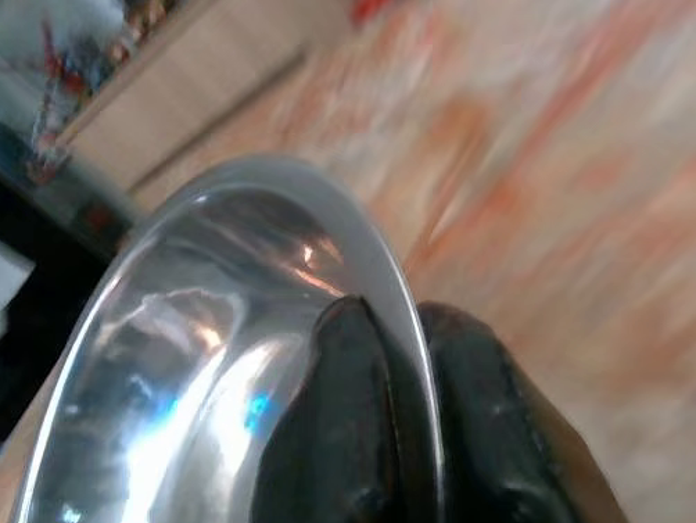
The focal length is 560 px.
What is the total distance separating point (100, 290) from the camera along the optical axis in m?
0.18

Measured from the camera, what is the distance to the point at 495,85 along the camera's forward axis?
1.282ft

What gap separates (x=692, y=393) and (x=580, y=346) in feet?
0.14

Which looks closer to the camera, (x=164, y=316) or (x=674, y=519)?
(x=674, y=519)

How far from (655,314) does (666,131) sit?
0.10 m

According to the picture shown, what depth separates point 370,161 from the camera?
1.470 feet

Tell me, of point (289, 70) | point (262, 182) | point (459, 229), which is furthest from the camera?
point (289, 70)

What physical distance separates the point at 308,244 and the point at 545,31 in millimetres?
346

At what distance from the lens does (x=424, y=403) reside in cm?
7.0

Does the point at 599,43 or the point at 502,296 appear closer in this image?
the point at 502,296

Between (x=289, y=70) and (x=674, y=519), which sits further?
(x=289, y=70)

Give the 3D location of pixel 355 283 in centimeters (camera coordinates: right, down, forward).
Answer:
(0.1, 0.4, 9.0)

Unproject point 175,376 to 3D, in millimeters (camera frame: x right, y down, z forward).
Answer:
(-55, 37, 178)

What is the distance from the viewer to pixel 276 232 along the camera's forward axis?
136mm

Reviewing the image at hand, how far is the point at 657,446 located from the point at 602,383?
29mm

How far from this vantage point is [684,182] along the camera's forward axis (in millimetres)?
219

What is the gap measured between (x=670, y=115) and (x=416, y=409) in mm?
239

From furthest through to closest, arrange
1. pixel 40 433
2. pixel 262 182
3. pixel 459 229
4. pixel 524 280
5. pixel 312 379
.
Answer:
pixel 459 229 > pixel 524 280 > pixel 40 433 > pixel 262 182 > pixel 312 379

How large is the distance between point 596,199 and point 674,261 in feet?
0.18

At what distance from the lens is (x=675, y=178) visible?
0.22 metres

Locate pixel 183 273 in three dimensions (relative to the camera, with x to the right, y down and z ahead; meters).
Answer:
(-0.049, 0.004, 0.167)

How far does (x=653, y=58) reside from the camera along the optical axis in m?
0.29

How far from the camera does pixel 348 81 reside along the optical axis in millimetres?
685
